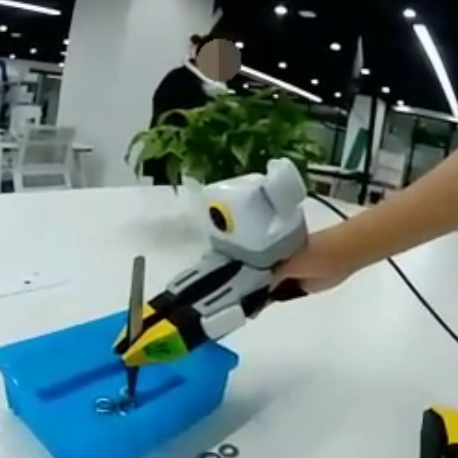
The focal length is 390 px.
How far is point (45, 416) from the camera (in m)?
0.210
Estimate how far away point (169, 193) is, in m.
1.340
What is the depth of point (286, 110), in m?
0.758
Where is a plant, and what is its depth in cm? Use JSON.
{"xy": [221, 139], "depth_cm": 70.5}
